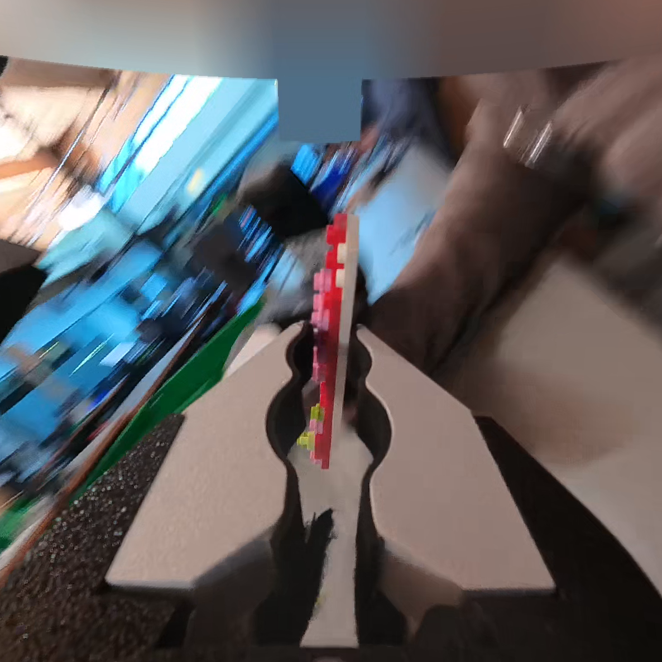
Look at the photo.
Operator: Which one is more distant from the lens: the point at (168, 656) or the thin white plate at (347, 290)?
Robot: The thin white plate at (347, 290)
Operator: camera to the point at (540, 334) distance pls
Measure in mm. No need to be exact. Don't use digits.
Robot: Two hundred ninety millimetres
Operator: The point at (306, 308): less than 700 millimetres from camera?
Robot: Yes
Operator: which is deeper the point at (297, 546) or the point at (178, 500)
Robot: The point at (297, 546)
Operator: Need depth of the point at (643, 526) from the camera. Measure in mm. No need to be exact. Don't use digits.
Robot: One hundred sixty-two millimetres
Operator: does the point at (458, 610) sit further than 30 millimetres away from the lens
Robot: Yes
